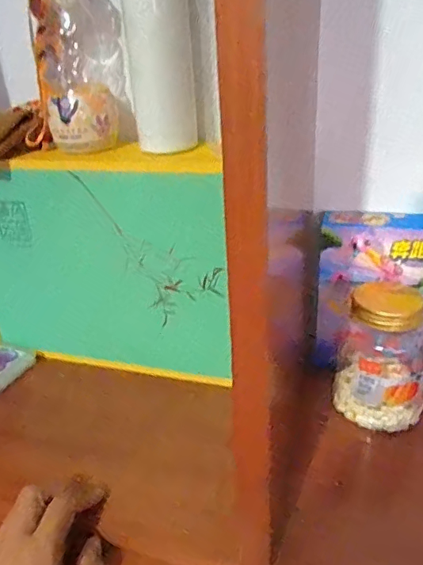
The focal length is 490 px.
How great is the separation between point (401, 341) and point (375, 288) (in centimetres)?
6.9

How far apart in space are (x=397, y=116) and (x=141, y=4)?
10.16 inches

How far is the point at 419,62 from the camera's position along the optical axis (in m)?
0.432

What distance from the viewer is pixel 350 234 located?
0.479 metres

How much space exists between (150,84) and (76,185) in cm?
12.2

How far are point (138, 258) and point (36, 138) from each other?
0.539 feet

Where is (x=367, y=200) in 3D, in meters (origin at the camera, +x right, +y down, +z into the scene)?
(0.160, -0.084, 0.499)

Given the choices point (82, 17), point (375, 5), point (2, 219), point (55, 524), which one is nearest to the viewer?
point (55, 524)

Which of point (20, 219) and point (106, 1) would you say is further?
point (20, 219)

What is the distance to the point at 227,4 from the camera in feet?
0.638

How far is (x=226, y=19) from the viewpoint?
19.7cm

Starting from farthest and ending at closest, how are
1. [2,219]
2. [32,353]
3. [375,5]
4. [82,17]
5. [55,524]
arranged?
[32,353], [2,219], [82,17], [375,5], [55,524]

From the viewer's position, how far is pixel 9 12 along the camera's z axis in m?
0.545

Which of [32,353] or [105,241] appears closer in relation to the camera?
[105,241]

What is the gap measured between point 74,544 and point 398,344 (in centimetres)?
35.4

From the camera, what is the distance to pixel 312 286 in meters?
0.508

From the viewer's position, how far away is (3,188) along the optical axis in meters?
0.492

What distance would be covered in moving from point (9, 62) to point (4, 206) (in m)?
0.197

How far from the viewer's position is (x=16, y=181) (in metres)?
0.489

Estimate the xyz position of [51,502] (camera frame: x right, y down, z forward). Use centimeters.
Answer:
(-12.4, 17.0, 38.1)

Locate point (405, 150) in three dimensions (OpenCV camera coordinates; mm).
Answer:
(187, -128, 471)

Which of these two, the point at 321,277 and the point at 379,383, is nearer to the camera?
the point at 379,383

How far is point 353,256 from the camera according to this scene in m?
0.487
